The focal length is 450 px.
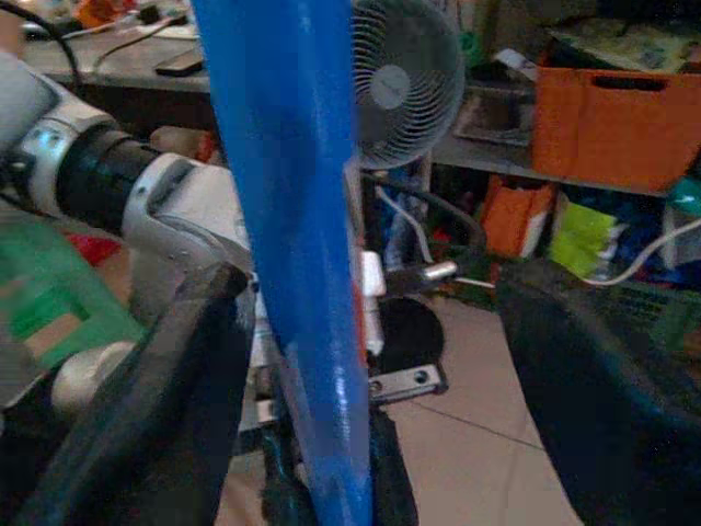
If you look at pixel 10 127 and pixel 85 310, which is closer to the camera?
pixel 10 127

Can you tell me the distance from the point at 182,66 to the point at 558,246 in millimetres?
804

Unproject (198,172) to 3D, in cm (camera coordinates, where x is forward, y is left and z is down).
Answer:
(25.0, 8.8, -5.0)

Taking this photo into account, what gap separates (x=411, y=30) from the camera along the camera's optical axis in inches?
25.73

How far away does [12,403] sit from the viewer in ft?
1.116

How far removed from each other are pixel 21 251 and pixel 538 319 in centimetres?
107.5

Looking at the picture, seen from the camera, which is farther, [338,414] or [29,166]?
[29,166]

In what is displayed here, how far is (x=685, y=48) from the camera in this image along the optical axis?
734mm

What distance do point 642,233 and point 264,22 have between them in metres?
1.000

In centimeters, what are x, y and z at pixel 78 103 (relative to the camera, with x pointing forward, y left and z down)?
(25.1, 15.8, -9.0)

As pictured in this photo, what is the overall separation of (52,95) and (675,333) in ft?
3.499

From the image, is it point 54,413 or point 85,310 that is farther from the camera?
point 85,310

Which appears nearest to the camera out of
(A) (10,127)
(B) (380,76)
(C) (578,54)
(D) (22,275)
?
(A) (10,127)

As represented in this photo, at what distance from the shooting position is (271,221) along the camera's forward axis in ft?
0.220

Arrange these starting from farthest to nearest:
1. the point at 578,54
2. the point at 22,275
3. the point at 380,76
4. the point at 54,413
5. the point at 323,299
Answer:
the point at 22,275, the point at 578,54, the point at 380,76, the point at 54,413, the point at 323,299

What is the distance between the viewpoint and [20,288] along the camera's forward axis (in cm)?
92.2

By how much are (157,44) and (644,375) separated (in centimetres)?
98.3

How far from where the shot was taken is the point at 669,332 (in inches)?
34.74

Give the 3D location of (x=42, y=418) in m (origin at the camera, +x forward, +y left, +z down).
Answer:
(0.348, 0.248, 0.127)

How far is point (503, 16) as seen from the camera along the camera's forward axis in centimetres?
100.5

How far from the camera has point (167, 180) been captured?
237 millimetres

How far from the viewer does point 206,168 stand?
0.254m

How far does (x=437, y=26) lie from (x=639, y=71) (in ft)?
1.182
